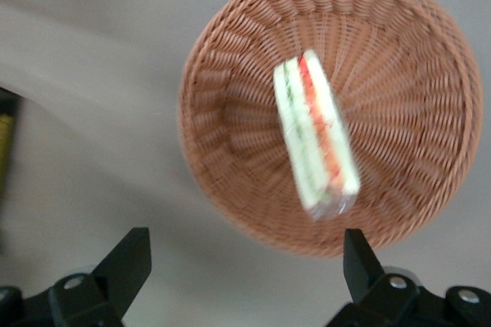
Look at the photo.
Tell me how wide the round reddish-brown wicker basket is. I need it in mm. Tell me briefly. Around 284 millimetres across.
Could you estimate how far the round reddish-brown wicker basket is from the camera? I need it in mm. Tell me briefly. It's about 330 millimetres away.
